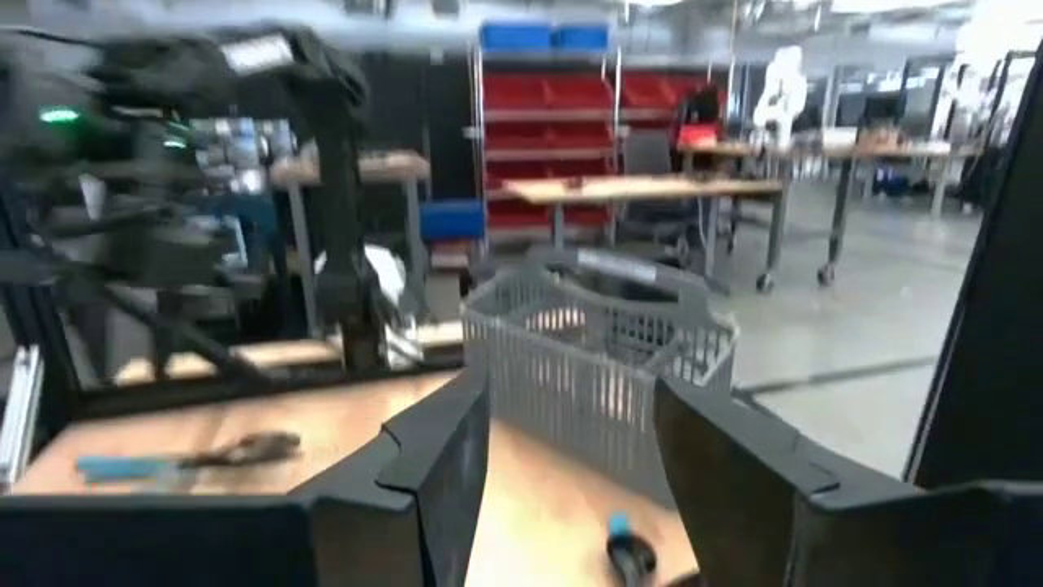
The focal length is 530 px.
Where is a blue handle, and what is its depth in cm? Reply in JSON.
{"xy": [103, 470], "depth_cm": 55.8}
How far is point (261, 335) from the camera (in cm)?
274.8
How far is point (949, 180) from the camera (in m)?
5.441
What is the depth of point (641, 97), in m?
4.652
